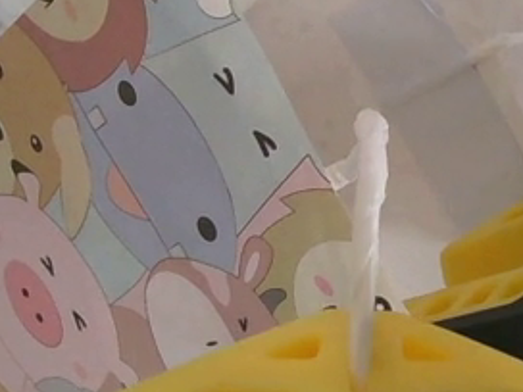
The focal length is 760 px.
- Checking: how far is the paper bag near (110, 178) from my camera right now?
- I'd say 18.9 centimeters.
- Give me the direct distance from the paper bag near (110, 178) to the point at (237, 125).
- Approximately 4.3 centimeters.
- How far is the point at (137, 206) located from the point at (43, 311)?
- Around 5.8 centimeters.
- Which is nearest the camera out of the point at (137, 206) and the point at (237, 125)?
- Pretty sure it's the point at (237, 125).
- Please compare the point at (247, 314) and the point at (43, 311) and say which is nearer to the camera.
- The point at (247, 314) is the nearer one.
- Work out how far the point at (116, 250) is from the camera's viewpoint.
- Roughly 19.7 centimeters.
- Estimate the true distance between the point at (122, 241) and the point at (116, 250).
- Approximately 0.4 centimeters.
